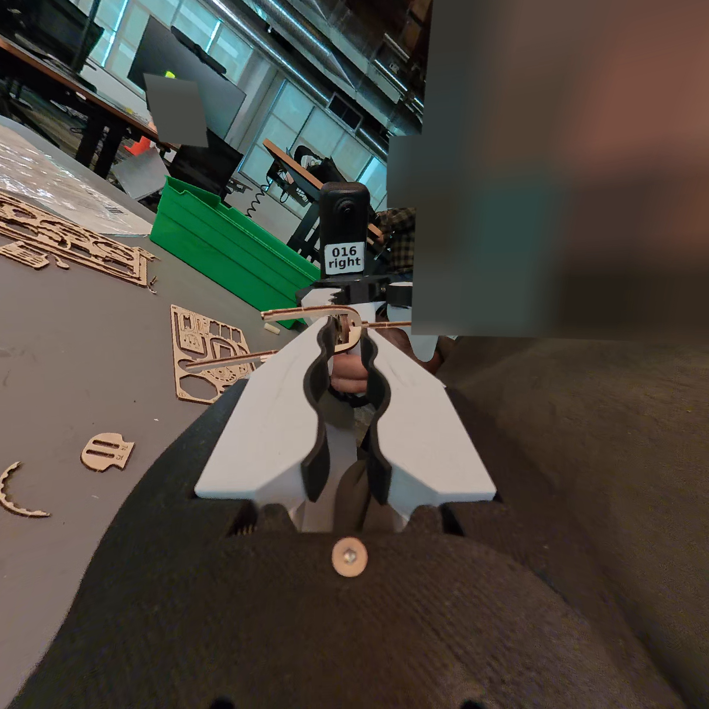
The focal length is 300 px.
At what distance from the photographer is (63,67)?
69.80 inches

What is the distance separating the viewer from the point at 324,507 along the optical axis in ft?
0.803

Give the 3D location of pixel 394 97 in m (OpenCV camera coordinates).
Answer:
(0.548, -3.519, 4.070)

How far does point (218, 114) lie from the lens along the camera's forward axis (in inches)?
194.03

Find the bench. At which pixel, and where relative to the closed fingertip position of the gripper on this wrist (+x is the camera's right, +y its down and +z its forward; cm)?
(96,345), offset (-20.5, 0.7, 8.4)

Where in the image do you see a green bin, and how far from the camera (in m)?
[230,242], 0.479 m

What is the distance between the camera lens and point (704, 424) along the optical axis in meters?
0.156

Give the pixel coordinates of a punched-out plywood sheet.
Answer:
[207,356]

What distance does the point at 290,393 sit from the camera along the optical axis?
0.091 m

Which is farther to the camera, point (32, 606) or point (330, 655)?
point (32, 606)

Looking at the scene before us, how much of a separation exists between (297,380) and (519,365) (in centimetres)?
24.5

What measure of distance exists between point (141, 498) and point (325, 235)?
0.834 feet

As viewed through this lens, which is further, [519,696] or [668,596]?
[668,596]

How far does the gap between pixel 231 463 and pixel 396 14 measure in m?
5.036

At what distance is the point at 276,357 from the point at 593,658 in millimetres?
98

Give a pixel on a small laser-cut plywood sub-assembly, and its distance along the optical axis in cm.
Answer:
(345, 326), 14.8 cm

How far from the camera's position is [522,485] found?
0.066 meters

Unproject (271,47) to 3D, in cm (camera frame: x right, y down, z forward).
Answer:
(-137.9, -512.9, 496.9)

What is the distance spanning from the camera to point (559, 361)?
24.4 cm

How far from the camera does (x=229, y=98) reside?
15.880ft

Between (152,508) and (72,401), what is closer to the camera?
(152,508)
